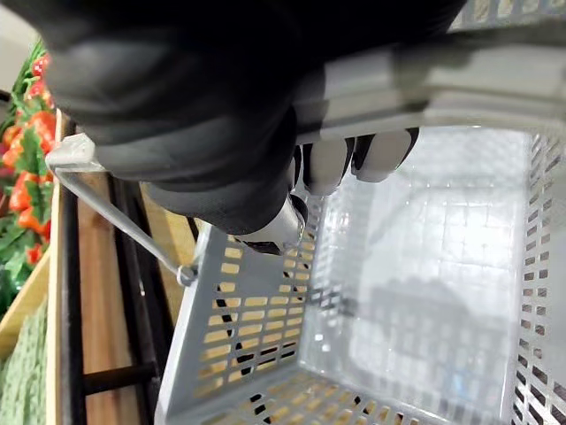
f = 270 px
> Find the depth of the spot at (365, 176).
10.9 centimetres
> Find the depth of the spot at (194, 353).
21.1 centimetres
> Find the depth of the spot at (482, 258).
26.8 centimetres
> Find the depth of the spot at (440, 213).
29.5 centimetres
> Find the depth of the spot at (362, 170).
10.4 centimetres
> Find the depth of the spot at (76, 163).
11.0 centimetres
